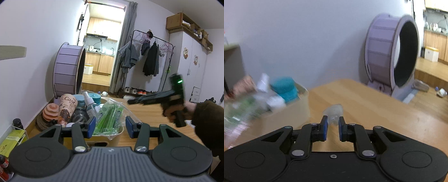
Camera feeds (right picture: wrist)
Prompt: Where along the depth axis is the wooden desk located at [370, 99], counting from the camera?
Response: The depth of the wooden desk located at [370, 99] is 0.340 metres.

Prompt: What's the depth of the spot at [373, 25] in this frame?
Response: From the lens, the spot at [373, 25] is about 1.034 metres away.

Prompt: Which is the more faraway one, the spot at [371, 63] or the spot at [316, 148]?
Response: Out of the spot at [371, 63] and the spot at [316, 148], the one further from the camera is the spot at [371, 63].

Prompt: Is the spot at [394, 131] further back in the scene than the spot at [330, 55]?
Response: no

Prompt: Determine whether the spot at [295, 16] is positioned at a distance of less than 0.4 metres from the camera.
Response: no

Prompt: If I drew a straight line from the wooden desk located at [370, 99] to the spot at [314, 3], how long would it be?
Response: The vector from the wooden desk located at [370, 99] to the spot at [314, 3] has a length of 0.788 metres.

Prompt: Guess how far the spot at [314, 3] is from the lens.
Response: The scene depth at the spot at [314, 3] is 0.686 metres.

